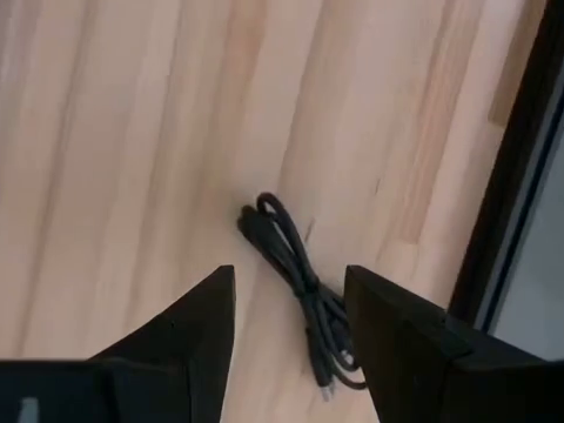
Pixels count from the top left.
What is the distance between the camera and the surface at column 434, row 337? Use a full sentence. The surface at column 434, row 337 sits 7 centimetres from the camera.
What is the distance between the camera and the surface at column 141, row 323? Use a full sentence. The surface at column 141, row 323 sits 17 centimetres from the camera.
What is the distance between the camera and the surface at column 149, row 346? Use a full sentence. The surface at column 149, row 346 sits 6 centimetres from the camera.
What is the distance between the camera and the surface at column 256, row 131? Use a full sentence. The surface at column 256, row 131 sits 17 centimetres from the camera.
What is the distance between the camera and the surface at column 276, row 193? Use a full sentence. The surface at column 276, row 193 sits 18 centimetres from the camera.
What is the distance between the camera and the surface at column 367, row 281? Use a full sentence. The surface at column 367, row 281 sits 9 centimetres from the camera.
